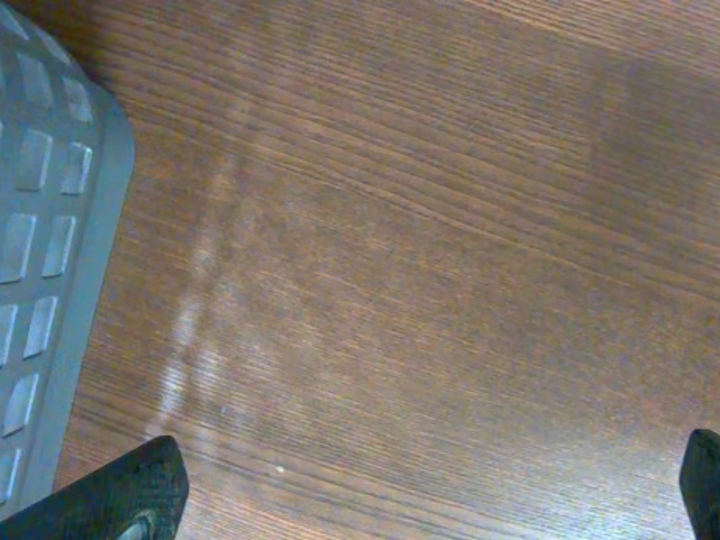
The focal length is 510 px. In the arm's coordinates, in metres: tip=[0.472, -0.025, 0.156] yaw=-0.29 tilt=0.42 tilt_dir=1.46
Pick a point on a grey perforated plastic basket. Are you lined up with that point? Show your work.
Grey perforated plastic basket: pixel (35, 141)
Where the gripper would land: (459, 336)
Error right in the image: about -0.154 m
Error up in the image: about 0.079 m
Image right, in the arm's axes = (cos(yaw), sin(yaw)) = (cos(-0.29), sin(-0.29)) = (0.958, -0.286)
Image up, in the arm's axes = (-sin(yaw), cos(yaw)) = (0.286, 0.958)
Move = error right * image right + error up * image up = -0.154 * (0.958, -0.286) + 0.079 * (0.286, 0.958) = (-0.125, 0.120) m
New position = tip + move = (0.472, -0.025) + (-0.125, 0.120) = (0.347, 0.095) m
Length of the move = sqrt((-0.125)^2 + 0.120^2) = 0.173 m
Lined up (within 0.02 m)? 0.173 >= 0.02, so no
